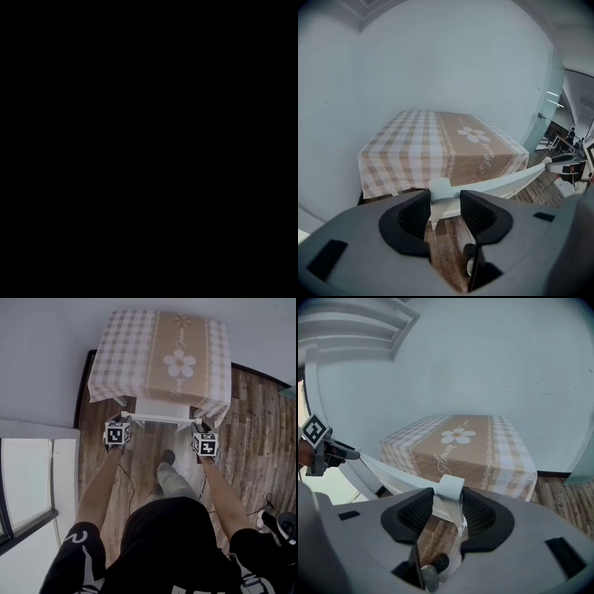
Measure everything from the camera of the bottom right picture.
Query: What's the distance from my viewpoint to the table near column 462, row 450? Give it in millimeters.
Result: about 317 mm
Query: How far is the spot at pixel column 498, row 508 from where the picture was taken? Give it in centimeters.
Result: about 5 cm
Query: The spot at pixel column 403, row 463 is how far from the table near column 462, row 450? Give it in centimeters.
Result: about 37 cm
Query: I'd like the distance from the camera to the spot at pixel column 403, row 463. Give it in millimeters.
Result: about 483 mm
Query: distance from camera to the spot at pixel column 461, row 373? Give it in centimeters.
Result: about 65 cm
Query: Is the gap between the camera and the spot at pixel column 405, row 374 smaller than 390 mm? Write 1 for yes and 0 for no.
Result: 0
